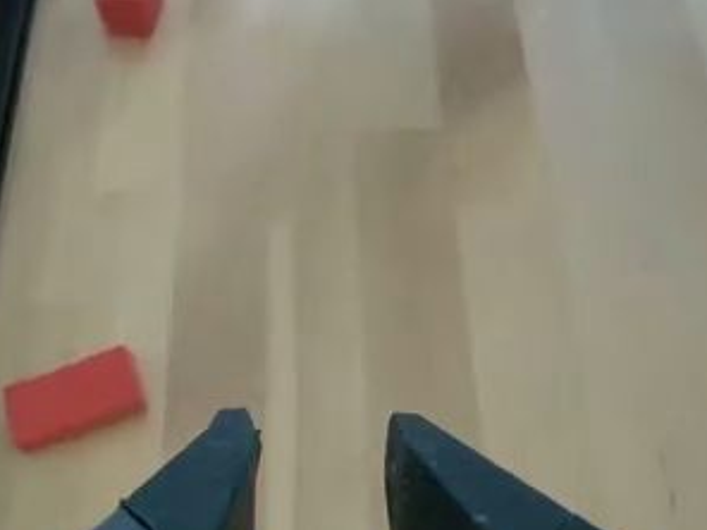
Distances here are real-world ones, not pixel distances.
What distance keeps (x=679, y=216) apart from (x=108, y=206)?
0.944 ft

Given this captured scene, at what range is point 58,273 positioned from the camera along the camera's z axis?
0.383 m

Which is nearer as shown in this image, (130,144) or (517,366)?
(517,366)

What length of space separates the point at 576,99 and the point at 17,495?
1.140 ft

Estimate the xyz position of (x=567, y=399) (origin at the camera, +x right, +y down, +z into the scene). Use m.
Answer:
(0.093, 0.060, 0.353)

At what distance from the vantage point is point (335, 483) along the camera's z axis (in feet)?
1.091

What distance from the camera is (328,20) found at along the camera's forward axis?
0.469 m

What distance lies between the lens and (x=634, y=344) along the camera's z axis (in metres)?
0.366

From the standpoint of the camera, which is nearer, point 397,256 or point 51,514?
point 51,514

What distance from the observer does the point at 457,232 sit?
39.6cm

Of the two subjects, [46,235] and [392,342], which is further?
[46,235]

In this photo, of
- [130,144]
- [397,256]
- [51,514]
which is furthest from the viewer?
[130,144]

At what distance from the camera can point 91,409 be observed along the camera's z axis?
334mm

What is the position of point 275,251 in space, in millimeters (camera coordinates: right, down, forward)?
(-40, -6, 390)

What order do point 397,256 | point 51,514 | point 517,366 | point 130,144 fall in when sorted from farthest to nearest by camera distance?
point 130,144 → point 397,256 → point 517,366 → point 51,514

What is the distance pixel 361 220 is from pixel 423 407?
0.103 m

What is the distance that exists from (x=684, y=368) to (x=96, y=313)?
0.898ft

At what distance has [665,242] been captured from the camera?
393mm

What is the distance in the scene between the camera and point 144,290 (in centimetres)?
37.9

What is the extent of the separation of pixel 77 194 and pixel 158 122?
6.2cm

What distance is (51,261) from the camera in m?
0.386

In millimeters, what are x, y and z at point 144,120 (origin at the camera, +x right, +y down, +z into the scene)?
(-119, -82, 432)

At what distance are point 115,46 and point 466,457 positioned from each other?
17.02 inches
